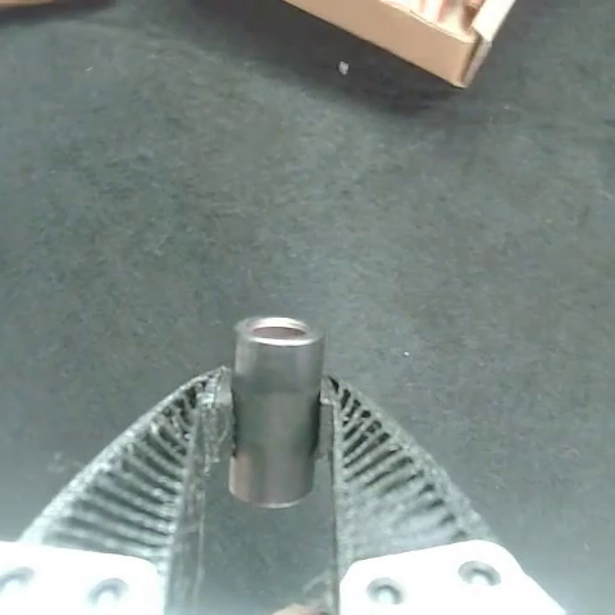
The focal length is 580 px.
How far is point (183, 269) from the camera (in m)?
0.256
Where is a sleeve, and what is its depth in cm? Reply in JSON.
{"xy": [277, 424], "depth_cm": 12.1}
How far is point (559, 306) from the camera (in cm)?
23.3
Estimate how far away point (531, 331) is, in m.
0.234
